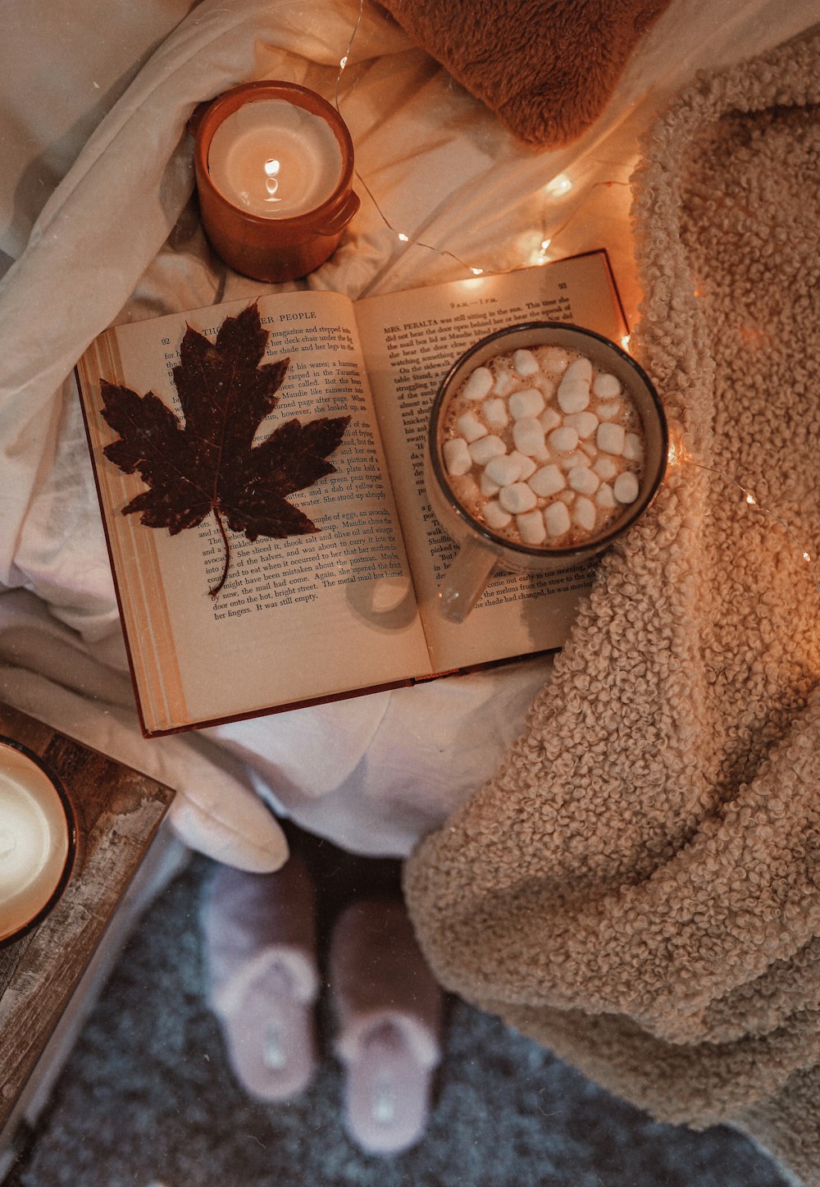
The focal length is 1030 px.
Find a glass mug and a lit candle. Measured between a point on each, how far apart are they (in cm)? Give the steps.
Glass mug: pixel (480, 533), depth ≈ 44.7 cm
Lit candle: pixel (272, 177), depth ≈ 48.7 cm
Gap in the image plane ≈ 19.5 cm
Depth gap = 48.7 - 44.7 = 4.0 cm
Total distance = √(gap in the image plane² + depth gap²) = √(19.5² + 4.0²) = 19.9 cm
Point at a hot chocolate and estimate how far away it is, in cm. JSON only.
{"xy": [543, 448], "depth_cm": 46.9}
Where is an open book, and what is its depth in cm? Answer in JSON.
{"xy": [357, 509], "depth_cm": 50.4}
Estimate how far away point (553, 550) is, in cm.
45.0
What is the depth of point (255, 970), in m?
0.62
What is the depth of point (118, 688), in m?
0.58
